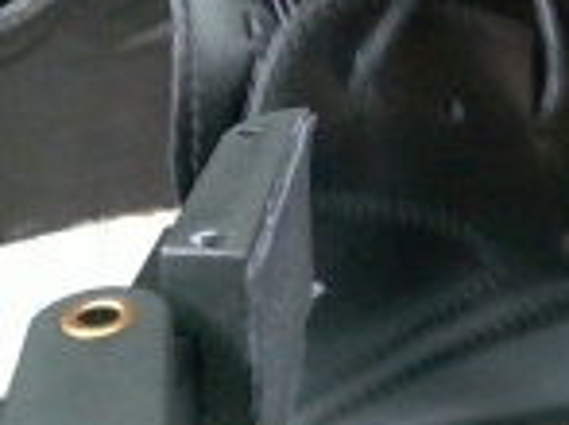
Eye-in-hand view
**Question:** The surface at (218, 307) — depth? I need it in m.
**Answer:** 0.070

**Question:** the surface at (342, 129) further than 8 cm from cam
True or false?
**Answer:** True

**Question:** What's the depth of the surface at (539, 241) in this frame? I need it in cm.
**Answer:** 14.4

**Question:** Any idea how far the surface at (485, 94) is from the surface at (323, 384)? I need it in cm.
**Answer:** 5.9

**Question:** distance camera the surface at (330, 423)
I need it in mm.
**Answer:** 161

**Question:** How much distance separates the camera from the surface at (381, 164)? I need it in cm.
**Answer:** 13.8

